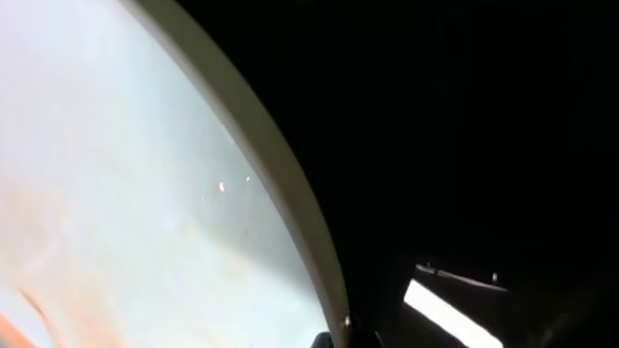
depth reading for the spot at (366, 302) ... 12.6 cm.
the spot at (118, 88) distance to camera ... 11.9 cm.
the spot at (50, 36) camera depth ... 12.2 cm.
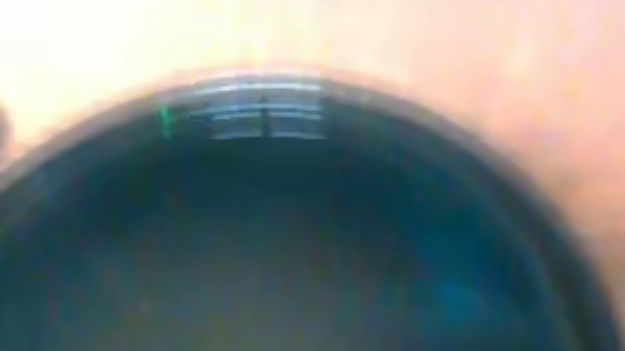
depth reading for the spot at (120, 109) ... 47.0 cm.
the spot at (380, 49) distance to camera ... 48.3 cm.
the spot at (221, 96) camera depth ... 44.5 cm.
